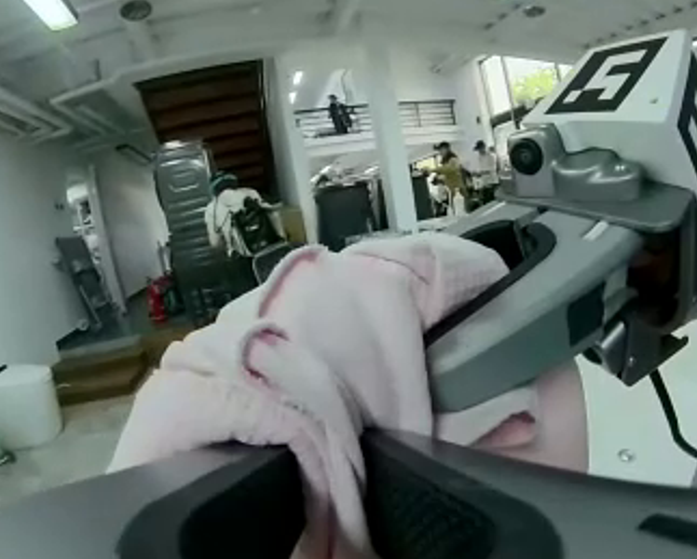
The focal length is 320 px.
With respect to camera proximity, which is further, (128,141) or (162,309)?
(128,141)

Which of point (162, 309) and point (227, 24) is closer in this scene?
point (227, 24)

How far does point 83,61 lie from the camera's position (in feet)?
6.37

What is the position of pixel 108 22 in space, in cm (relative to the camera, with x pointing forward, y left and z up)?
(166.9, 175.5, 192.6)

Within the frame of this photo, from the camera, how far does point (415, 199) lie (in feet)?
11.15

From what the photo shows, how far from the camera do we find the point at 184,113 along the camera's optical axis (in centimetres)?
305.0

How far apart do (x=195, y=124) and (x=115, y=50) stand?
123.7 cm

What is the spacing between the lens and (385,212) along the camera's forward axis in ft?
11.24

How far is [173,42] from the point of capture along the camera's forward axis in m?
2.20

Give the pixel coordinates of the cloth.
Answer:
[322, 370]

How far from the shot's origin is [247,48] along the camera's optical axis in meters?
2.38

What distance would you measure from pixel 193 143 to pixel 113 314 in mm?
2231

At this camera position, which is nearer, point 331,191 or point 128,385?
point 128,385

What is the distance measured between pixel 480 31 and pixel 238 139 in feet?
10.18

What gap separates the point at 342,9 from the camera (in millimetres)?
2237

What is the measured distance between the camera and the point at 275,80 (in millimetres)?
2857

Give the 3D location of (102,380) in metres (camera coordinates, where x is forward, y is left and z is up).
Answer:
(2.143, 1.954, -0.825)

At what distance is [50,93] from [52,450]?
2.98 meters
